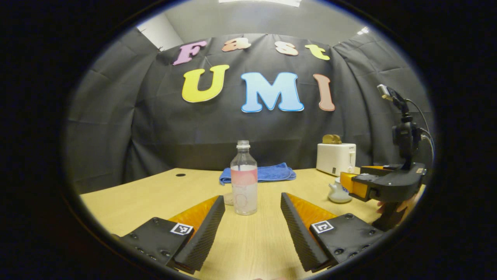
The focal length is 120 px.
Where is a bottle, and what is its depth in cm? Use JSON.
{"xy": [244, 163], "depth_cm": 26.3}
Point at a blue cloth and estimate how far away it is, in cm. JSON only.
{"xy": [278, 172], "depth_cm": 55.8}
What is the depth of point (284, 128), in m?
0.704
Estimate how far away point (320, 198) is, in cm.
30.2
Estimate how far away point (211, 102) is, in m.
0.725
